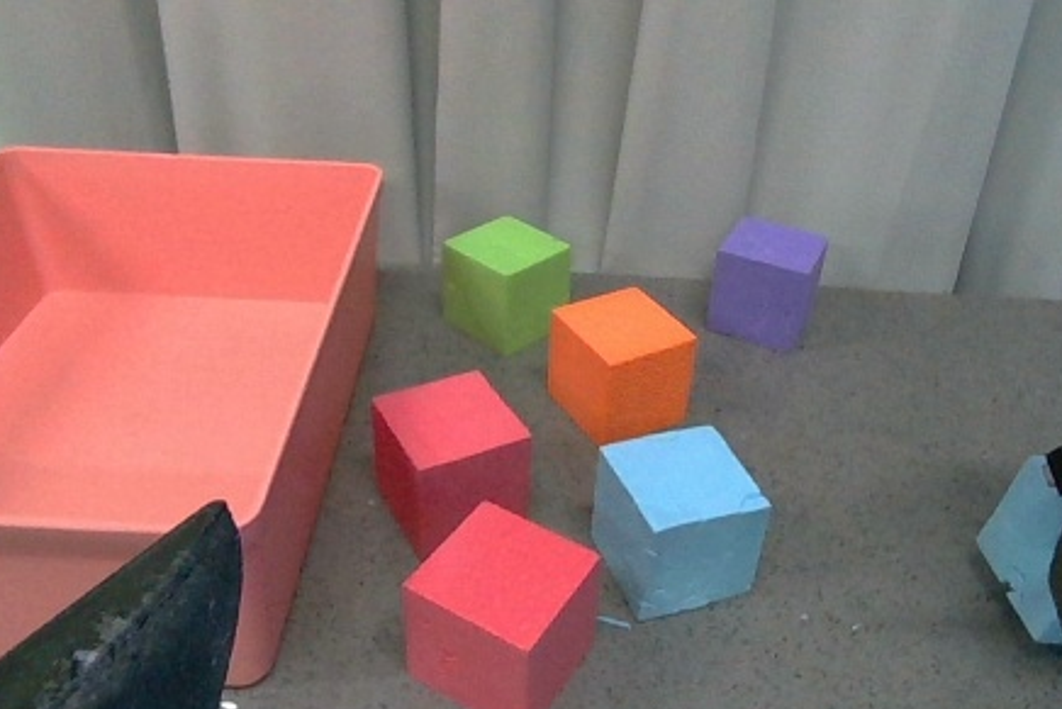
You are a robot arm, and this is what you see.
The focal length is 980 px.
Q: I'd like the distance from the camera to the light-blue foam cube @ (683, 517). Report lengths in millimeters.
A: 425 mm
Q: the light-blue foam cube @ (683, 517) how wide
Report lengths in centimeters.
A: 8.6 cm
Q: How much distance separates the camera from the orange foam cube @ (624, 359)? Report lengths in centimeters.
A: 52.9 cm
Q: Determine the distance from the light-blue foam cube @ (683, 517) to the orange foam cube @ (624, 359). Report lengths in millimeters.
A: 126 mm
